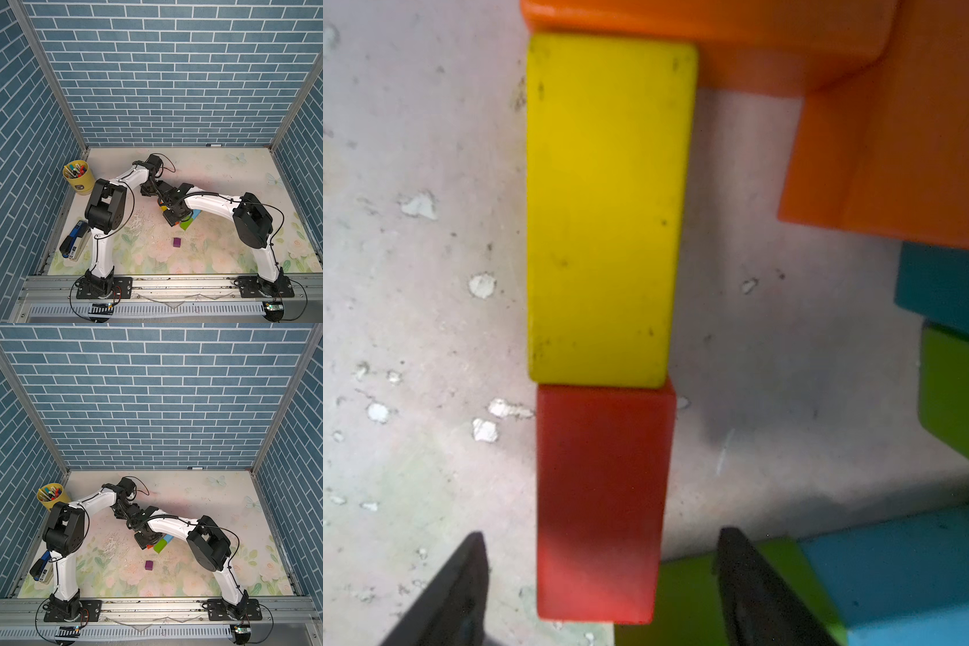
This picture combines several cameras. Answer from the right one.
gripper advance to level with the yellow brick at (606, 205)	1.0 cm
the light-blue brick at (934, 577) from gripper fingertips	9.6 cm
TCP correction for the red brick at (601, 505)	Right: 0.2 cm, up: 1.4 cm
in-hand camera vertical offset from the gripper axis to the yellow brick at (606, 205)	Up: 7.3 cm
